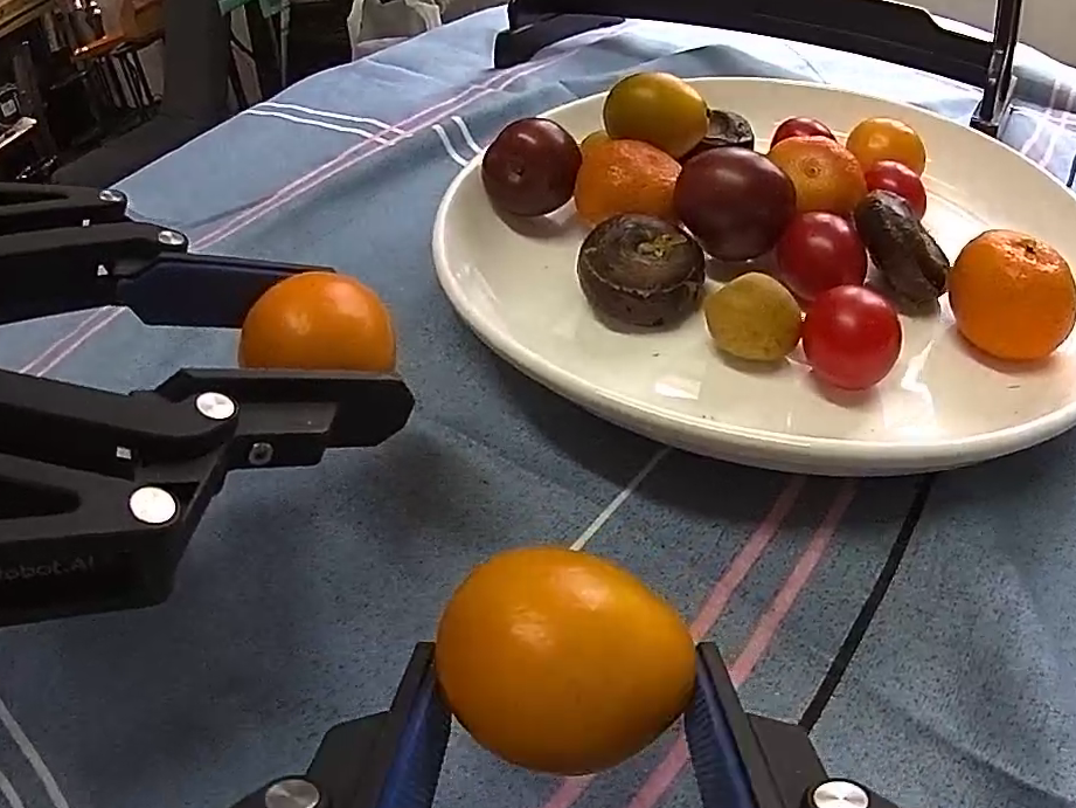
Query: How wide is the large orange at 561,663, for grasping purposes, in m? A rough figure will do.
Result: 0.04 metres.
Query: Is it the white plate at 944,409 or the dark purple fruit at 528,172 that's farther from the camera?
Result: The dark purple fruit.
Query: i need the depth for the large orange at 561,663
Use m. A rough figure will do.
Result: 0.10 metres.
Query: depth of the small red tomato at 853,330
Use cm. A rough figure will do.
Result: 19 centimetres.
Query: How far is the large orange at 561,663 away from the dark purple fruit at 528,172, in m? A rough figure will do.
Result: 0.21 metres.
